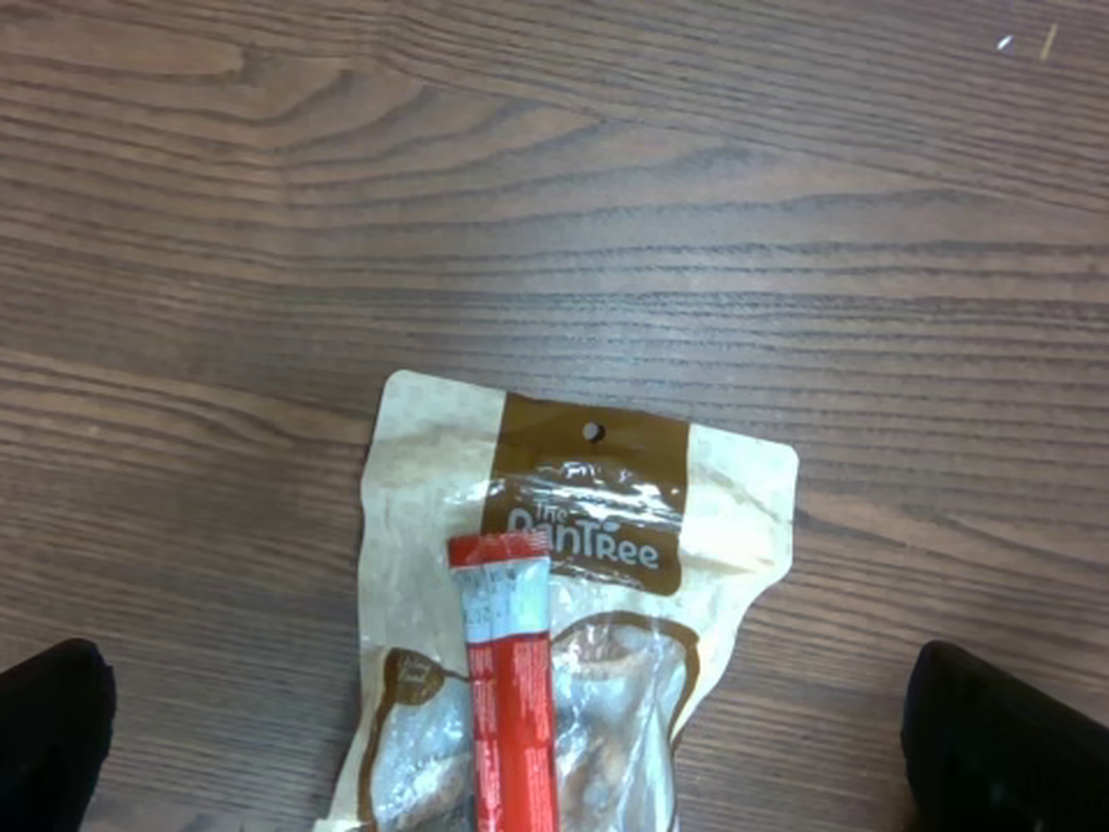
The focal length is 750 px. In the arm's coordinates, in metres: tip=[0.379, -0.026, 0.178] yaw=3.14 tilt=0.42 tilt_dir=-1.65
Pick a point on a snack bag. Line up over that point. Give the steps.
Snack bag: at (652, 495)
Spot straight below the gripper: (478, 500)
Gap right in the picture ≈ 0.061 m
Gap up in the picture ≈ 0.001 m
Picture right, in the arm's axes = (cos(yaw), sin(yaw)) = (cos(3.14), sin(3.14)) = (-1.000, 0.002)
Picture up, in the arm's axes = (-sin(yaw), cos(yaw)) = (-0.002, -1.000)
Move = gap right × picture right + gap up × picture up = 0.061 × (-1.000, 0.002) + 0.001 × (-0.002, -1.000) = (-0.061, -0.001) m
New position = tip + move = (0.379, -0.026) + (-0.061, -0.001) = (0.318, -0.027) m
Distance to move = √((-0.061)² + (-0.001)²) = 0.061 m
Lined up already (within 0.02 m)? 0.061 ≥ 0.02, so no
